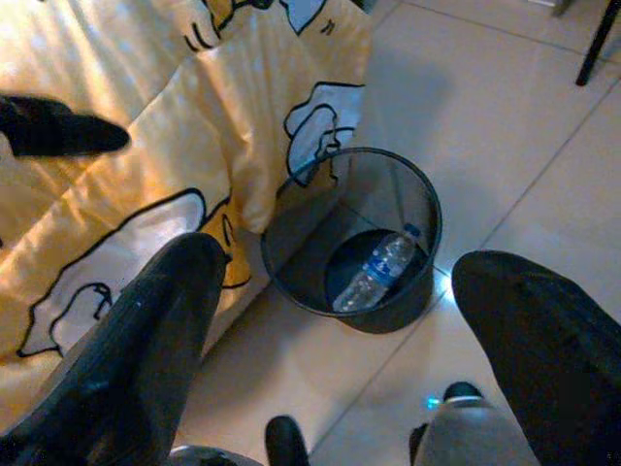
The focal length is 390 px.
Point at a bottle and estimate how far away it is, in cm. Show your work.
Pixel: (389, 259)
Opposite edges: (366, 262), (393, 283)
Apparent span = sqrt((393 - 366)^2 + (283 - 262)^2) = 34 px
Physical span ≈ 6.0 cm
Depth = focal length * physical span / apparent span = 390 * 6.0 / 34 = 68.8 cm
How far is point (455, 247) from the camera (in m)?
0.722
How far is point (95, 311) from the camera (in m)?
0.436
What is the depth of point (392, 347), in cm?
68.6
